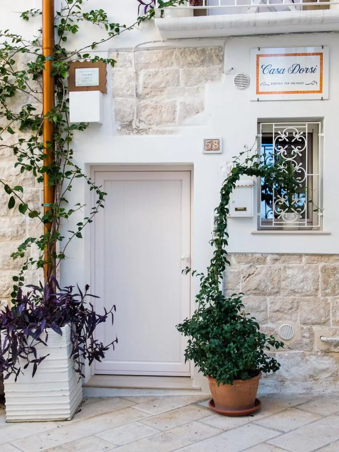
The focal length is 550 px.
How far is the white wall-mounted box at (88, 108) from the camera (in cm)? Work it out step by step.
Endpoints: (69, 106), (102, 106)
Physical size ≈ 28.2 cm
Size in the image = 102 - 69 = 33 px
Depth = focal length · physical size / size in the image = 550 · 28.2 / 33 = 470.0 cm
